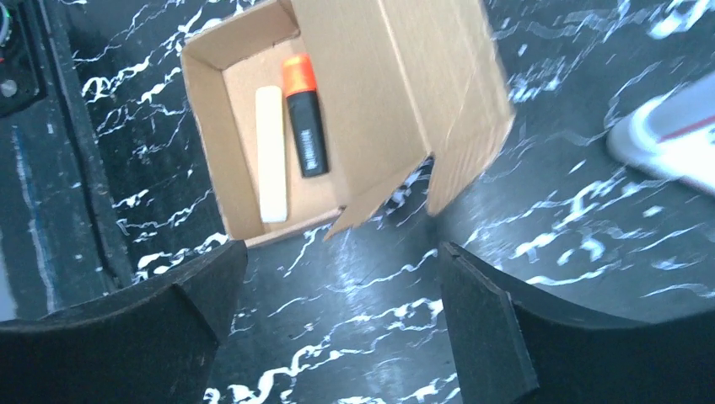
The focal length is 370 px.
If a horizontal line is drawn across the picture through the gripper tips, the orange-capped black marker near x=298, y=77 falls above it.
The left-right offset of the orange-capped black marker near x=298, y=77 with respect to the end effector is 4.1 centimetres left.
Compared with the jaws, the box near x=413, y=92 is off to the right.
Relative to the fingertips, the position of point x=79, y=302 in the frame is lower.
